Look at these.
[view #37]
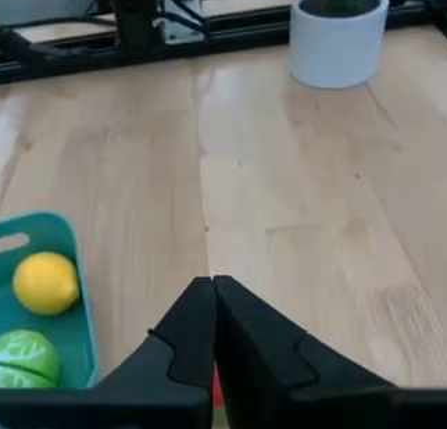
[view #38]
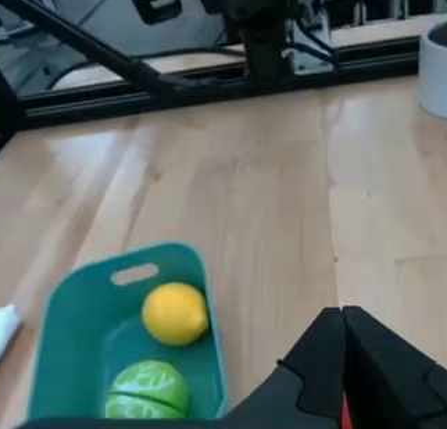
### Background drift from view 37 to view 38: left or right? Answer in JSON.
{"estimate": "right"}

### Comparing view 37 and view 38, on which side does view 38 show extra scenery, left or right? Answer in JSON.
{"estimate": "left"}

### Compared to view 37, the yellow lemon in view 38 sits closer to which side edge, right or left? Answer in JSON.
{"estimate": "right"}

